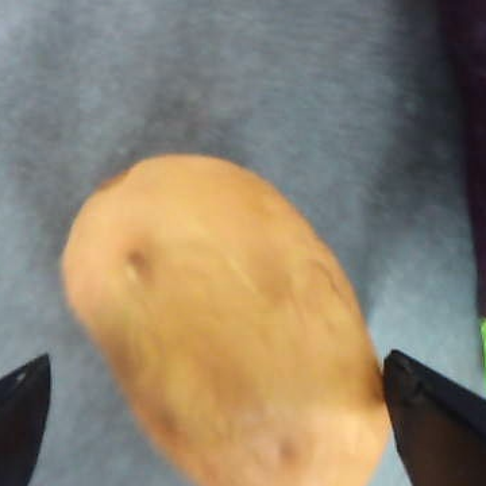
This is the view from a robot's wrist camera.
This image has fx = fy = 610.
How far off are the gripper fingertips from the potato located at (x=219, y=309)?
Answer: 1.8 centimeters
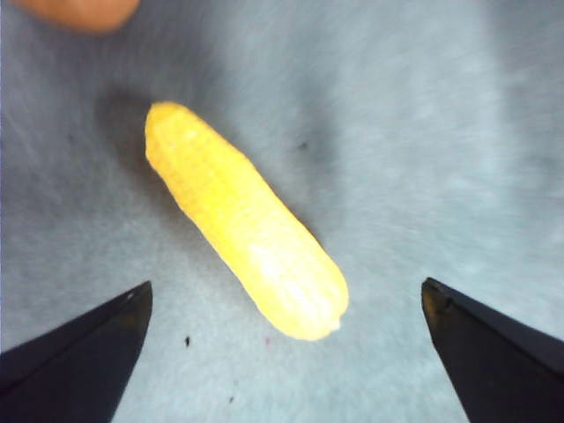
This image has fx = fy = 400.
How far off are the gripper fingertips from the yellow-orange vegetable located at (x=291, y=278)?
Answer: 5.0 centimeters
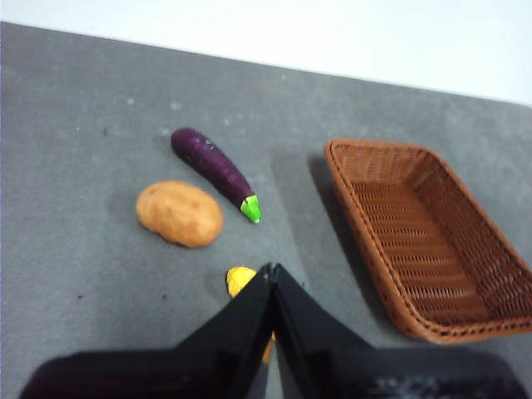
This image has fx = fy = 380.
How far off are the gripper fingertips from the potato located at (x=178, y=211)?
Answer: 25.5 centimeters
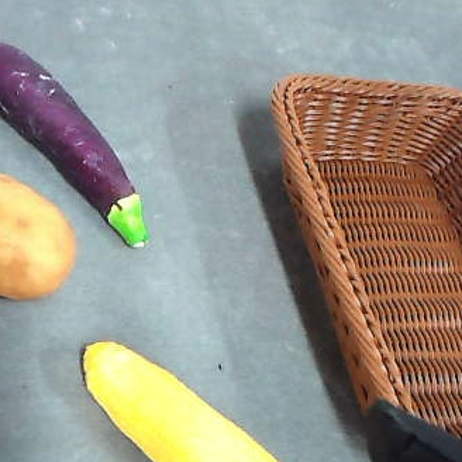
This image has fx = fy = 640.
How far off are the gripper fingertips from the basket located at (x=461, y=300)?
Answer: 39.6 centimeters
